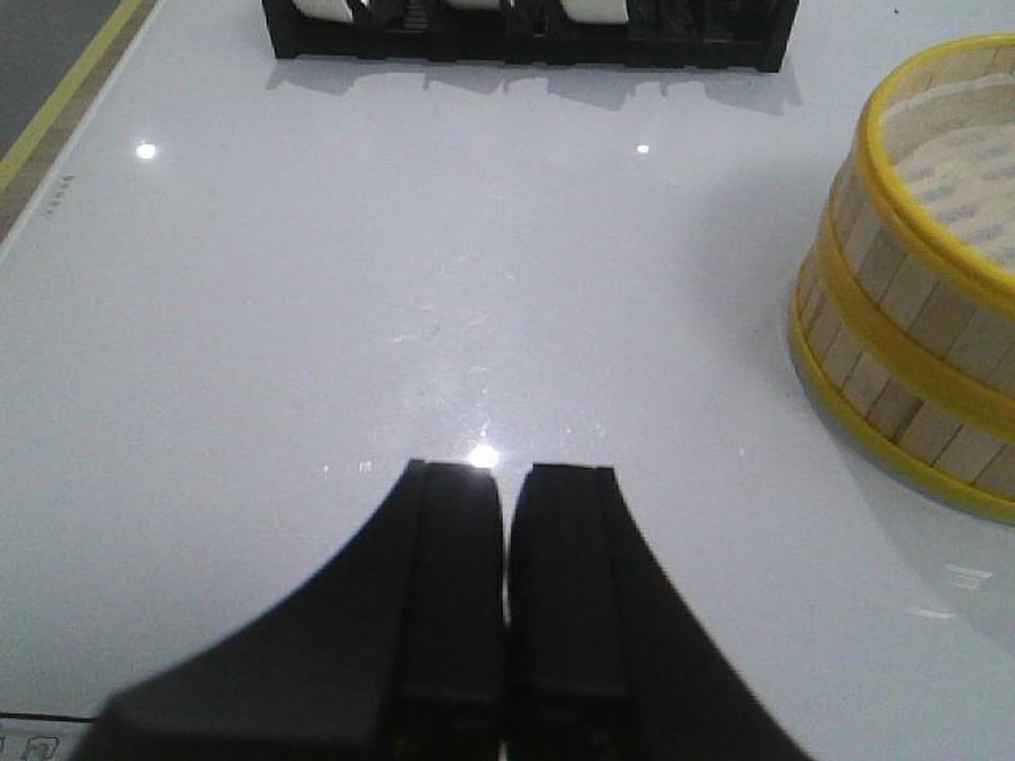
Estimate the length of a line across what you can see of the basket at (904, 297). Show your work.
Real size ≈ 19.0 cm
Opposite edges: (902, 67), (902, 471)
Size in the image = 471 - 67 = 404 px
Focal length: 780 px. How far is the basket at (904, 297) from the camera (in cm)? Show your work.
Distance = focal length · real size / size in the image = 780 · 19.0 / 404 = 36.7 cm
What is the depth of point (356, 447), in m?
0.40
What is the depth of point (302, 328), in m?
0.45
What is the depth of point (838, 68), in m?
0.62
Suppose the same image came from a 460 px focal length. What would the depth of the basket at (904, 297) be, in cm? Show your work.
Distance = focal length · real size / size in the image = 460 · 19.0 / 404 = 21.6 cm
